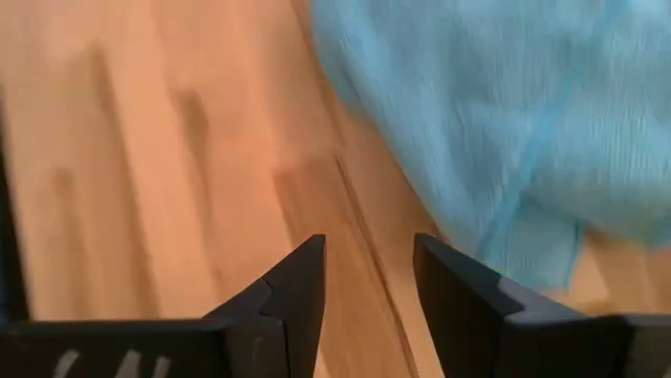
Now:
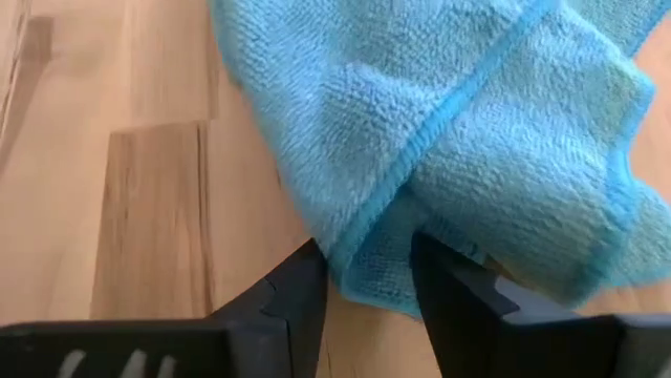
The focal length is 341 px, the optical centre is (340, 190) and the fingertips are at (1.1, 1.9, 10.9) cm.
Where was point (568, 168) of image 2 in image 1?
[644, 155]
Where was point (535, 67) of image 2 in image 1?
[610, 70]
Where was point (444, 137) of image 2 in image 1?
[543, 145]
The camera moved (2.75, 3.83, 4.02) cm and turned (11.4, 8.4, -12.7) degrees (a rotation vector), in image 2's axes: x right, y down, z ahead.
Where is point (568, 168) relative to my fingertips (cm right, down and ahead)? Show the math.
Same point in image 1: (644, 155)
Lens distortion: small
Corrected for the turn = (644, 155) rotated by (-11.4, -8.4, 12.7) degrees = (562, 279)
Shift in y = 279 − 168 = 111 px
Pixels from centre = 279 − 190 = 89 px
Depth = (focal length × move down − pixels from centre × move ahead) / shift = (341 × 3.83 − 89 × 4.02) / 111 = (1306.03 − 357.78) / 111 = 948.25 / 111 = 8.5 cm
Right of the camera = (x − centre x) × depth / focal length = (568 − 340) × 8.5 / 341 = 5.7 cm
Down from the camera = (y − centre y) × depth / focal length = (168 − 190) × 8.5 / 341 = -0.5 cm
Offset = (right, down, depth) − fingertips = (5.7, -0.5, 8.5) − (1.1, 1.9, 10.9) = (4.6, -2.4, -2.4) cm
If I closed now, would that point be between the fingertips? no
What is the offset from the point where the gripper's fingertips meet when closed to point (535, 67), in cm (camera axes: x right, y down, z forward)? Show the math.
Same point in image 1: (610, 70)
Lens distortion: small
Corrected for the turn = (610, 70) rotated by (-11.4, -8.4, 12.7) degrees = (540, 198)
Shift in y = 198 − 67 = 131 px
Pixels from centre = 198 − 190 = 8 px
Depth = (focal length × move down − pixels from centre × move ahead) / shift = (341 × 3.83 − 8 × 4.02) / 131 = (1306.03 − 32.16) / 131 = 1273.87 / 131 = 9.7 cm
Right of the camera = (x − centre x) × depth / focal length = (535 − 340) × 9.7 / 341 = 5.5 cm
Down from the camera = (y − centre y) × depth / focal length = (67 − 190) × 9.7 / 341 = -3.5 cm
Offset = (right, down, depth) − fingertips = (5.5, -3.5, 9.7) − (1.1, 1.9, 10.9) = (4.4, -5.4, -1.2) cm
If I closed now, would that point be between the fingertips? no
